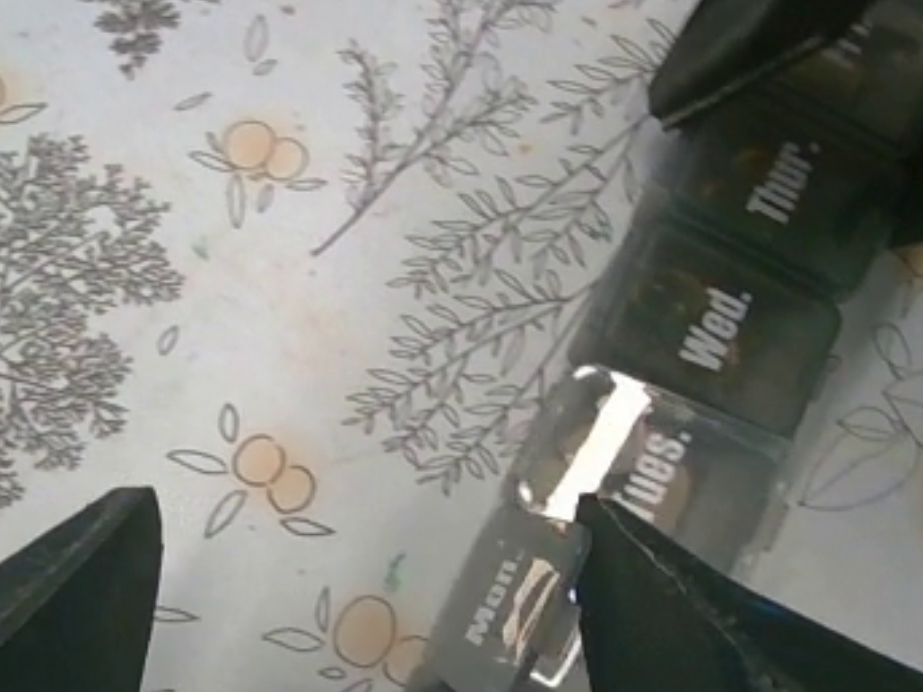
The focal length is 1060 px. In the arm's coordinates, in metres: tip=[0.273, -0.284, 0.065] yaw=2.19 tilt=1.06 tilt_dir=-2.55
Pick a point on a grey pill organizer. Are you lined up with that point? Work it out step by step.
Grey pill organizer: at (762, 222)
Spot straight below the gripper: (356, 534)
Offset right in the picture ≈ 0.069 m
Offset up in the picture ≈ 0.052 m
Picture right, in the arm's axes = (cos(yaw), sin(yaw)) = (cos(2.19), sin(2.19)) = (-0.580, 0.814)
Picture up, in the arm's axes = (-sin(yaw), cos(yaw)) = (-0.814, -0.580)
Move = offset right × picture right + offset up × picture up = 0.069 × (-0.580, 0.814) + 0.052 × (-0.814, -0.580) = (-0.082, 0.026) m
Goal = tip + move = (0.273, -0.284) + (-0.082, 0.026) = (0.191, -0.258) m
Distance to move = √((-0.082)² + 0.026²) = 0.086 m
Lined up (within 0.02 m)? 0.086 ≥ 0.02, so no
